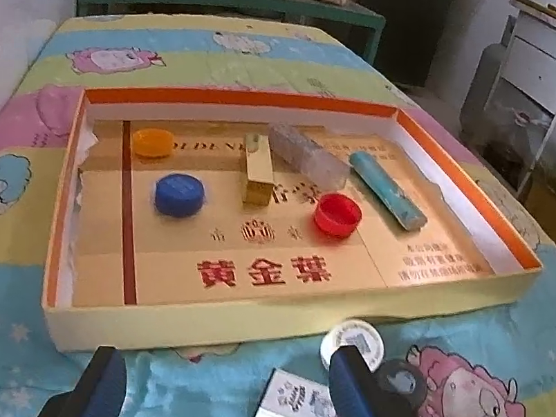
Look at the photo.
If the blue cap at column 179, row 196 and the red cap at column 337, row 218 were both pushed leftward across the camera's view, which of the blue cap at column 179, row 196 or the red cap at column 337, row 218 would be in the lead? Answer: the blue cap
Which has fewer pixel columns between it and the image's right edge: the blue cap at column 179, row 196 or the red cap at column 337, row 218? Answer: the red cap
